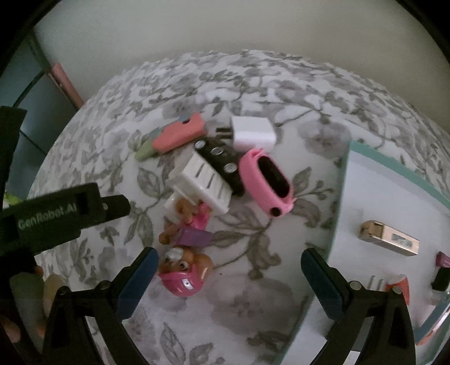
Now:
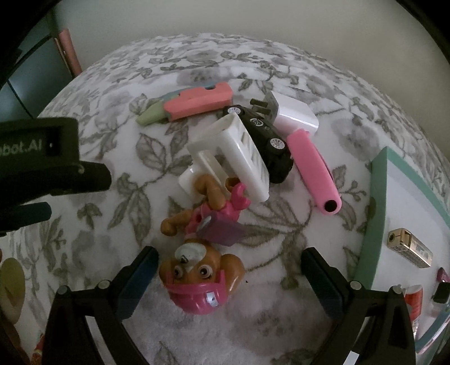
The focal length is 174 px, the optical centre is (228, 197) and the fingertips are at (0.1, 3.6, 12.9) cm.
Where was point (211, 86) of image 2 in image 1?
[186, 119]
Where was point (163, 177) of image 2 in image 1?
[159, 201]
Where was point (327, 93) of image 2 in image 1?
[297, 96]
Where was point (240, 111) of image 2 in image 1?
[205, 143]
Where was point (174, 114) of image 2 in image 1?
[161, 149]
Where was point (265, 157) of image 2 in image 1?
[225, 178]
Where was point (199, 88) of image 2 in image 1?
[178, 123]
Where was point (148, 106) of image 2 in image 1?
[142, 142]
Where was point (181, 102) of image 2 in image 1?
[164, 138]
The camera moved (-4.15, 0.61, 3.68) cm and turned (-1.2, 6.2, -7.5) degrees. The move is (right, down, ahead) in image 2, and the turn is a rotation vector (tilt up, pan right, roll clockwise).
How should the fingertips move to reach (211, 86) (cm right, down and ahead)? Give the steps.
In image 1: (186, 119)
Lens distortion: noticeable, but triangulation still works here
With the camera's turn undone = (186, 119) rotated by (1.2, -6.2, 7.5) degrees = (176, 106)
Shift in x = 176 - 211 = -35 px
Pixels from centre = 176 - 228 = -52 px
Depth = (focal length * move right - pixels from centre * move ahead) / shift = (174 * (-4.15) - (-52) * 3.68) / (-35) = (-722.1 - (-191.36)) / (-35) = -530.74 / (-35) = 15.2 cm
Right of the camera ≈ -1.8 cm
Down from the camera ≈ -11.6 cm
From the fingertips = (right, down, depth) - fingertips = (-1.8, -11.6, 15.2) - (0.1, 3.6, 12.9) = (-1.9, -15.2, 2.3) cm
Would the fingertips close on that exact spot? no
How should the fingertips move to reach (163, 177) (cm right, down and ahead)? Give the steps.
In image 1: (159, 201)
Lens distortion: small
With the camera's turn undone = (159, 201) rotated by (1.2, -6.2, 7.5) degrees = (136, 187)
Shift in x = 136 - 163 = -27 px
Pixels from centre = 136 - 228 = -92 px
Depth = (focal length * move right - pixels from centre * move ahead) / shift = (174 * (-4.15) - (-92) * 3.68) / (-27) = (-722.1 - (-338.56)) / (-27) = -383.54 / (-27) = 14.2 cm
Right of the camera ≈ -5.5 cm
Down from the camera ≈ -1.8 cm
From the fingertips = (right, down, depth) - fingertips = (-5.5, -1.8, 14.2) - (0.1, 3.6, 12.9) = (-5.6, -5.4, 1.3) cm
Would the fingertips close on that exact spot? no
